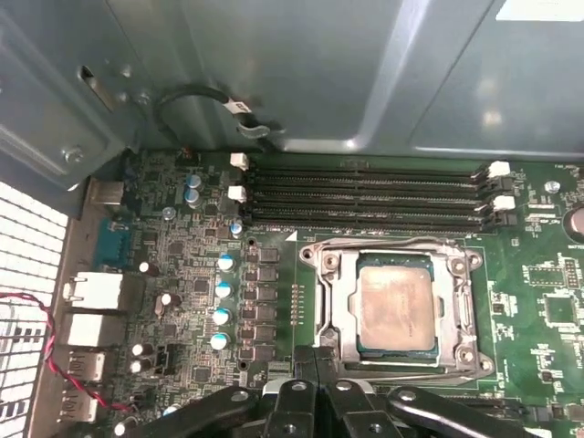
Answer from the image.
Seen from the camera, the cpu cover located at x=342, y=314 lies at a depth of 19.0 cm.
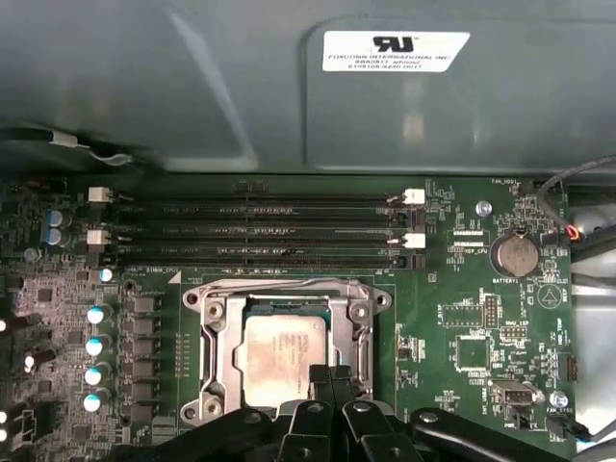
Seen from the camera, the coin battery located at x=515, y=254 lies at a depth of 18.5 cm.
